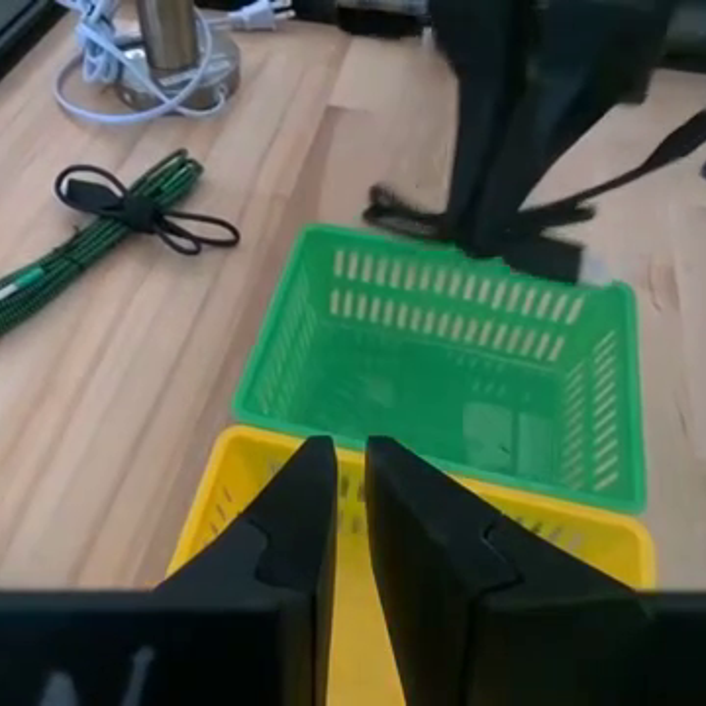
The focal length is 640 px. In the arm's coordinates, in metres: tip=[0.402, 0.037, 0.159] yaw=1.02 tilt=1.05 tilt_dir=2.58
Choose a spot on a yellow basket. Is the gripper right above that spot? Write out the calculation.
Yellow basket: at (597, 536)
Spot straight below the gripper: (321, 696)
Error right in the picture ≈ 0.094 m
Error up in the picture ≈ 0.039 m
Picture right, in the arm's axes = (cos(yaw), sin(yaw)) = (cos(1.02), sin(1.02)) = (0.523, 0.852)
Picture up, in the arm's axes = (-sin(yaw), cos(yaw)) = (-0.852, 0.523)
Move = error right · picture right + error up · picture up = 0.094 · (0.523, 0.852) + 0.039 · (-0.852, 0.523) = (0.016, 0.100) m
Goal = tip + move = (0.402, 0.037) + (0.016, 0.100) = (0.418, 0.137) m
Length of the move = √(0.016² + 0.100²) = 0.101 m
Lined up (within 0.02 m)? 0.101 ≥ 0.02, so no
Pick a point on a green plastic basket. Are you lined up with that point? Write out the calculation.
Green plastic basket: at (450, 353)
Spot straight below the gripper: (321, 696)
Error right in the picture ≈ 0.068 m
Error up in the picture ≈ 0.155 m
Picture right, in the arm's axes = (cos(yaw), sin(yaw)) = (cos(1.02), sin(1.02)) = (0.523, 0.852)
Picture up, in the arm's axes = (-sin(yaw), cos(yaw)) = (-0.852, 0.523)
Move = error right · picture right + error up · picture up = 0.068 · (0.523, 0.852) + 0.155 · (-0.852, 0.523) = (-0.096, 0.139) m
Goal = tip + move = (0.402, 0.037) + (-0.096, 0.139) = (0.306, 0.176) m
Length of the move = √((-0.096)² + 0.139²) = 0.169 m
Lined up (within 0.02 m)? 0.169 ≥ 0.02, so no
